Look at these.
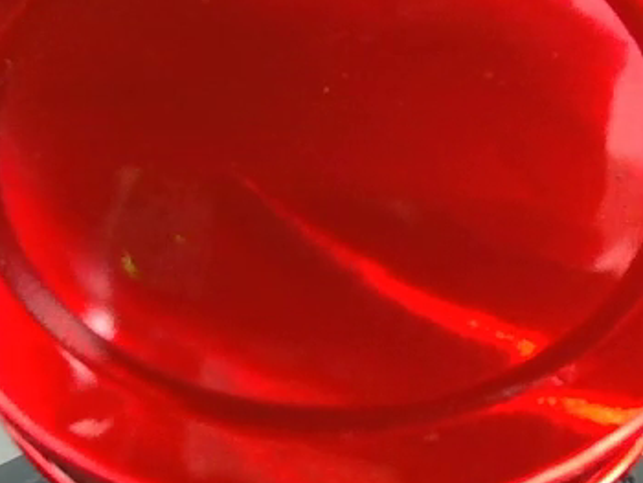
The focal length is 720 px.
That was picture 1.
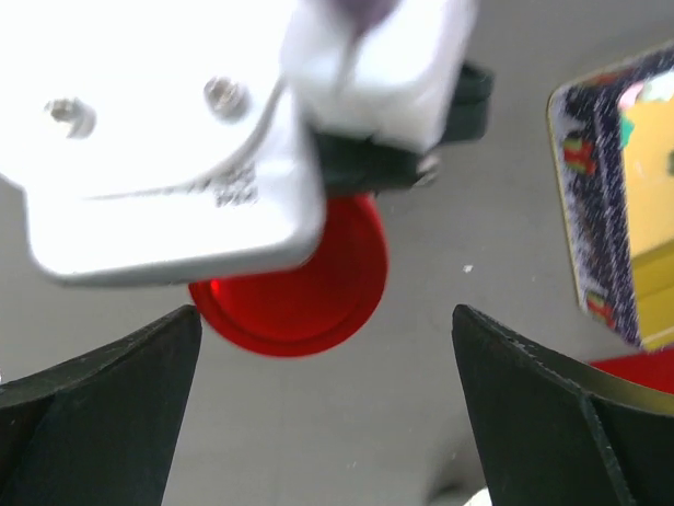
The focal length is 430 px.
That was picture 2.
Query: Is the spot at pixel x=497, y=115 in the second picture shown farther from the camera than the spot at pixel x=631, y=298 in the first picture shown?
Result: yes
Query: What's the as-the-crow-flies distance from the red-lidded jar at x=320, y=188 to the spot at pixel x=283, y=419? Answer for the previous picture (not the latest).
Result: 0.018 meters
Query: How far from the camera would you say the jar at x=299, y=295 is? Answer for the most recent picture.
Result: 0.138 meters
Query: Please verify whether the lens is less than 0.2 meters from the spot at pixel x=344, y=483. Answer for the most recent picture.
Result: no
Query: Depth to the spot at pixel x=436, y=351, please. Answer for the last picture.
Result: 0.311 meters
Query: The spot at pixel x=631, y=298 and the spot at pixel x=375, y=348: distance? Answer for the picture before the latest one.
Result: 0.019 meters
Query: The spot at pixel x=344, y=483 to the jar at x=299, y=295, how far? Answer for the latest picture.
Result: 0.268 meters
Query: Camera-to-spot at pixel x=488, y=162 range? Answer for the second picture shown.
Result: 0.267 meters
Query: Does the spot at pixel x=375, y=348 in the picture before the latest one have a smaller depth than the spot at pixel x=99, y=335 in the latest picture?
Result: yes
